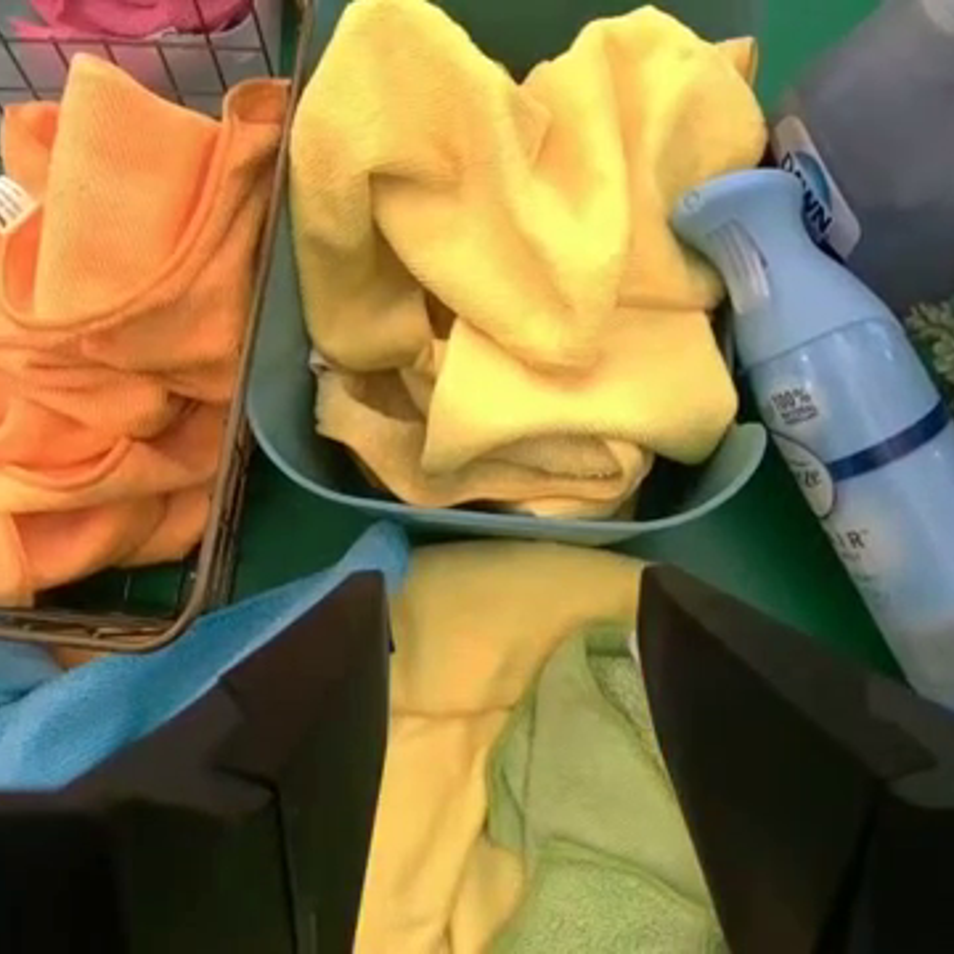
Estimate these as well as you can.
Does reaching the blue air-freshener can at (854, 454) mean moving the hand left or right?
Right.
How far forward until the jaws are level with the blue air-freshener can at (854, 454)?
20.4 cm.
